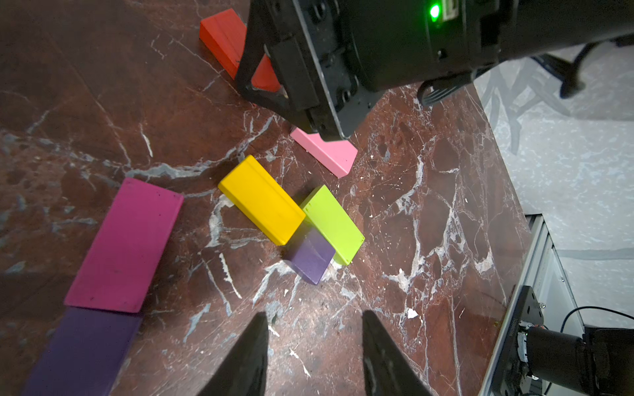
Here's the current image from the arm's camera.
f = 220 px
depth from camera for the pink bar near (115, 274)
Its depth is about 4 inches.
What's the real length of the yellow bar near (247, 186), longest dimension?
Around 2 inches, longest side.
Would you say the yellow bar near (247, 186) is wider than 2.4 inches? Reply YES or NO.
NO
